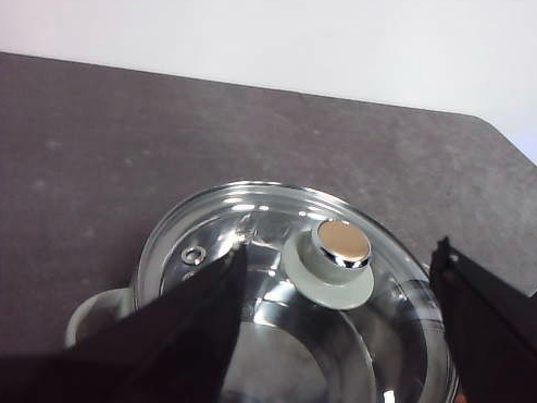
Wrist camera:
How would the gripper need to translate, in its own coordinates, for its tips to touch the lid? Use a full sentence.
The TCP reaches the lid after a tool-frame translation of 0.1 cm left, 24.6 cm down and 26.8 cm forward.
